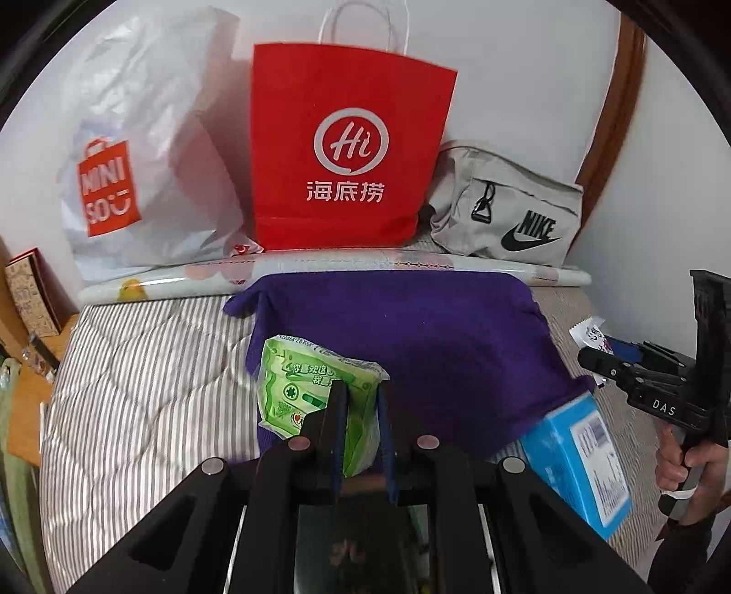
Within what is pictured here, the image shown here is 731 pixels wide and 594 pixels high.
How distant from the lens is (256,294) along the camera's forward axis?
0.264 meters

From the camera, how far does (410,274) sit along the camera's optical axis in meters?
0.325

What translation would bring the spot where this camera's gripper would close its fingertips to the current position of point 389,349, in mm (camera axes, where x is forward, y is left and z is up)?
(158, -30, 2)

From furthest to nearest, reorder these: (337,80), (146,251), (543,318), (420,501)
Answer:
(543,318) > (146,251) > (337,80) > (420,501)

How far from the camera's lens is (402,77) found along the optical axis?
21.7 cm

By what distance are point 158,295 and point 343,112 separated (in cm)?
29.3

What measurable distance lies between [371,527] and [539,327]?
0.307 metres

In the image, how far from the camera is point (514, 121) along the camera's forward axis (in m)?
0.372

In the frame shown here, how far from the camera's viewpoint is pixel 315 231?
14.02 inches

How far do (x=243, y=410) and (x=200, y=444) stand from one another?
0.052 m

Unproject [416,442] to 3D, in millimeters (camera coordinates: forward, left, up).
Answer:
(73, -16, -36)

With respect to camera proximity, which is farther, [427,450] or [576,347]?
[576,347]

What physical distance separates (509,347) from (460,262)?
0.425 ft

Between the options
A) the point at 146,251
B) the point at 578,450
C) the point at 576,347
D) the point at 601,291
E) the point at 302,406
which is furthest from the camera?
the point at 601,291

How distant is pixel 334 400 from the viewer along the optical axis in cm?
9.6

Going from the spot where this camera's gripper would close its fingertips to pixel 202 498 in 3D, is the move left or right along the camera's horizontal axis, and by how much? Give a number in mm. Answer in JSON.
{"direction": "left", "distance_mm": 38}

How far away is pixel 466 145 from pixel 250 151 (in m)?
0.290

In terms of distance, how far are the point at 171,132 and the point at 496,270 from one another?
1.404 feet

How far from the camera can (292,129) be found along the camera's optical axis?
0.807 ft

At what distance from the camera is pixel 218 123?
235 millimetres

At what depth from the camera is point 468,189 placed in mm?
362

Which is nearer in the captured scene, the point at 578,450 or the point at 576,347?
the point at 578,450

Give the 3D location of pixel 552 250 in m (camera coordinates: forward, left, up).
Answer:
(0.406, -0.342, 0.119)

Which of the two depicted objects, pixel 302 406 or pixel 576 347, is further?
pixel 576 347

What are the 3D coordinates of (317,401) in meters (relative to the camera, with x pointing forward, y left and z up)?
(0.118, 0.019, -0.037)

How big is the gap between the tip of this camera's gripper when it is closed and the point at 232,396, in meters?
0.159

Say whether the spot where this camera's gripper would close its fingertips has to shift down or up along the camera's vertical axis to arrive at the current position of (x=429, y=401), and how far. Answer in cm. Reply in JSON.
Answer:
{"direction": "down", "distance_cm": 4.6}
